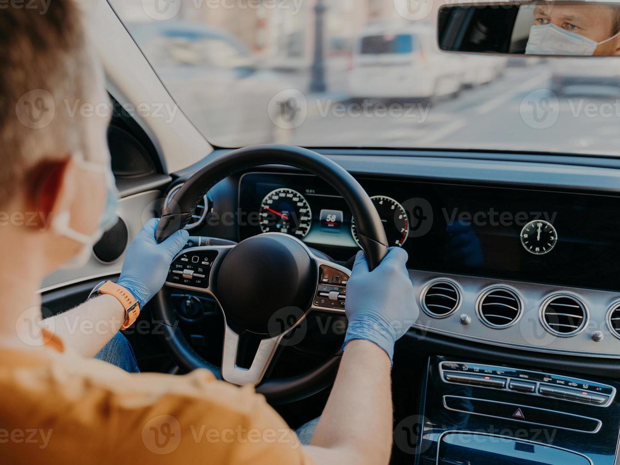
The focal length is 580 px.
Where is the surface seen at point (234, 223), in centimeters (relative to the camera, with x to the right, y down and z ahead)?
(-33, -4, 252)

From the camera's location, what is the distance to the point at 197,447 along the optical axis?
2.65 ft

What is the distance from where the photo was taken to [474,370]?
212cm

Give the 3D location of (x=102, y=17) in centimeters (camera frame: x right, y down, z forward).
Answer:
(-81, -84, 227)

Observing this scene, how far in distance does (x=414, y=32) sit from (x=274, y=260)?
12.3 meters

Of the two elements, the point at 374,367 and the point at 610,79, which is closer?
the point at 374,367

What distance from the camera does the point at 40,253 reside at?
0.86 m

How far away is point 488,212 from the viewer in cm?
225

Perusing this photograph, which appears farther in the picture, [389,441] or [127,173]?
[127,173]

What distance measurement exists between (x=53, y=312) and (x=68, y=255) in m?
1.51

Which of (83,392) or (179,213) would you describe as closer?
(83,392)

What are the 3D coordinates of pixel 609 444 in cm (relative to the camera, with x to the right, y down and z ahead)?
(103, 73, 196)

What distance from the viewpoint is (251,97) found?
1421cm

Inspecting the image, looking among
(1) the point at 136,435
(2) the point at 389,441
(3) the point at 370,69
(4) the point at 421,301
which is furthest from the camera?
(3) the point at 370,69

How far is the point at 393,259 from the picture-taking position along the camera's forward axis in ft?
5.11

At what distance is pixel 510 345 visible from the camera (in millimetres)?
2066

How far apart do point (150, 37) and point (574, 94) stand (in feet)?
31.5

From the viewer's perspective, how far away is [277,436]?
873 millimetres

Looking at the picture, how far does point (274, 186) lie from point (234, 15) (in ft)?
62.0

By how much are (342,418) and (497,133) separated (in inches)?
379

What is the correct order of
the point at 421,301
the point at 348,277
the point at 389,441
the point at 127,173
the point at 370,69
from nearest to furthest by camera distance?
the point at 389,441
the point at 348,277
the point at 421,301
the point at 127,173
the point at 370,69

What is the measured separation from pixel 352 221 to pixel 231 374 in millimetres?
833

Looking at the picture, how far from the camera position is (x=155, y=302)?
1.92 metres
